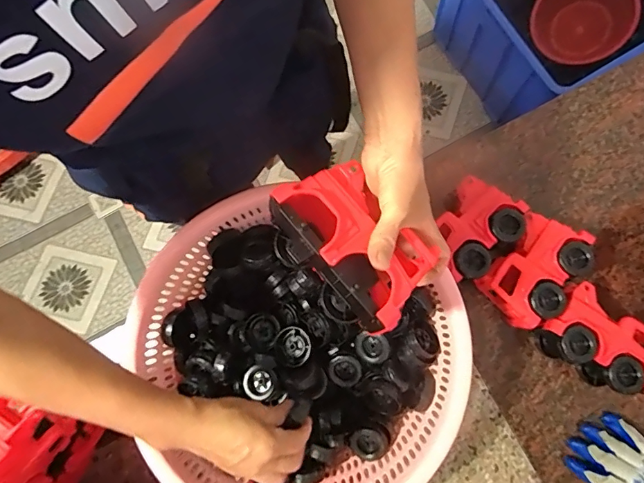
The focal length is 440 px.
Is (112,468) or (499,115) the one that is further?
(499,115)

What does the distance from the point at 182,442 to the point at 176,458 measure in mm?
117

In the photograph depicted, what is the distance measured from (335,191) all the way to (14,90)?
24.2 centimetres

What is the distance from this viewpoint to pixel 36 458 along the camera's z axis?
19.73 inches

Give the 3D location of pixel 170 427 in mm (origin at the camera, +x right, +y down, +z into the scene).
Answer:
(-131, 161, 403)

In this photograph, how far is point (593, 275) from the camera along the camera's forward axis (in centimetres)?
65.7

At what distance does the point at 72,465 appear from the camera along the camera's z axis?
0.559m

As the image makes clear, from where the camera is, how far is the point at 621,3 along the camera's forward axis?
3.879 feet

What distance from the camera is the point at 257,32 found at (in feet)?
0.953

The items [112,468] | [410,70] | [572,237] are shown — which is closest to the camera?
[410,70]

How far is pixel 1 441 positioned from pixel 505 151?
0.703 m

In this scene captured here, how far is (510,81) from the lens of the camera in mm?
1115

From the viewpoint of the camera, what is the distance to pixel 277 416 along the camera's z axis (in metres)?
0.469

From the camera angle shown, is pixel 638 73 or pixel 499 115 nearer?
pixel 638 73

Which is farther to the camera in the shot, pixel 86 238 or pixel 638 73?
pixel 86 238

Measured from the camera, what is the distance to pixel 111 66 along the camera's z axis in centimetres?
22.4

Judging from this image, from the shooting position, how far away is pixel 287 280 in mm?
587

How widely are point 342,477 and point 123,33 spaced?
54.8cm

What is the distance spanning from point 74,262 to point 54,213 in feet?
0.558

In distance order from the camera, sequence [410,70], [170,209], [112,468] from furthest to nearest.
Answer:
[112,468] > [170,209] > [410,70]

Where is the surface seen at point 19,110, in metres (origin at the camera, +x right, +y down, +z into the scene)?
(-0.144, -0.063, 0.218)

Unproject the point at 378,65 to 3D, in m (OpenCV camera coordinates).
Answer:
(0.049, -0.151, 0.368)

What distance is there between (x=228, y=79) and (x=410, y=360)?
0.398 meters
